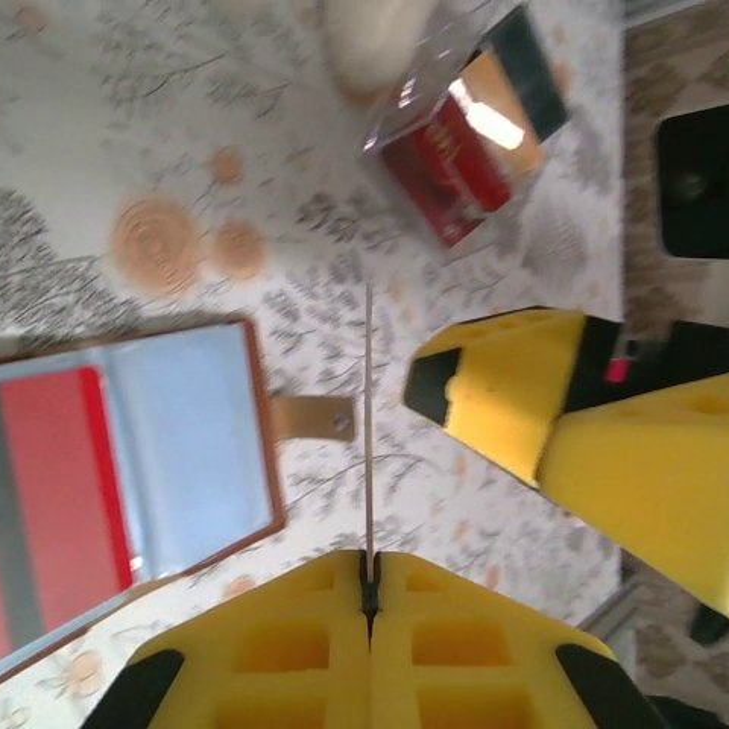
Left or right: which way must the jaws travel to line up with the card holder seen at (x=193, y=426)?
Left.

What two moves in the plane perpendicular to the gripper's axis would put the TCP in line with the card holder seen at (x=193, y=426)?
7.1 cm left / 5.8 cm down.

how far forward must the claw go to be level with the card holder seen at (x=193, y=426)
14.1 cm.

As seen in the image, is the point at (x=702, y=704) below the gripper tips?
Yes.

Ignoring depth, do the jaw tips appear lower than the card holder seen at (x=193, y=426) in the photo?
Yes.

